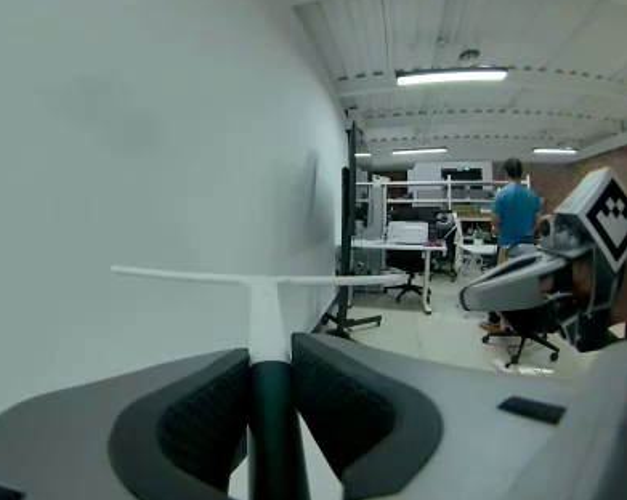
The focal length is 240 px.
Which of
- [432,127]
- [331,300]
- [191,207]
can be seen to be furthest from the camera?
[432,127]

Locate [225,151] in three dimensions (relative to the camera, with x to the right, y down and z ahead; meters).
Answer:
(-0.314, -0.360, 0.791)

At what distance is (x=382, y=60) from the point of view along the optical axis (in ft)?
7.203

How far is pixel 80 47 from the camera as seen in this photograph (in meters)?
0.247

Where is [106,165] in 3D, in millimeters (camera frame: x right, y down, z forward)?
(-439, -175, 381)

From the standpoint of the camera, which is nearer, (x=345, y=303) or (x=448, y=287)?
(x=345, y=303)

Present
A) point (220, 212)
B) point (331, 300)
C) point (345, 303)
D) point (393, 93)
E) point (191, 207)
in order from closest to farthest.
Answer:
point (191, 207)
point (220, 212)
point (345, 303)
point (331, 300)
point (393, 93)

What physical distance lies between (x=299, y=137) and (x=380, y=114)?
114.21 inches

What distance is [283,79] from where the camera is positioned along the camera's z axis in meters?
1.218

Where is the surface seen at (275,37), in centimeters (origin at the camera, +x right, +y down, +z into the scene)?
(-17.4, -122.9, 108.2)

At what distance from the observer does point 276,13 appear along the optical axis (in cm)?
107.7

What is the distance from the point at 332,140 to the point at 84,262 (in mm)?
2566

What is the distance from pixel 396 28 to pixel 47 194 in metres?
2.777

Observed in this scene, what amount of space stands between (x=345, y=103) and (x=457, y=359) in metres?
3.472

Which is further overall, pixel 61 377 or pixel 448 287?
pixel 448 287

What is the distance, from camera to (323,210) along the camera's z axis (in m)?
2.177

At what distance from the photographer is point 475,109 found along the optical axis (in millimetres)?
3358

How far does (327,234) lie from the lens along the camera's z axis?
2399 mm

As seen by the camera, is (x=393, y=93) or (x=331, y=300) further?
(x=393, y=93)

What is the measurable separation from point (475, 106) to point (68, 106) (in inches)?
187.56

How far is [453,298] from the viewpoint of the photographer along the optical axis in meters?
2.984

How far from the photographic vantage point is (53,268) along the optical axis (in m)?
0.297

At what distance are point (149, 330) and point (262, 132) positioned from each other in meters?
0.945
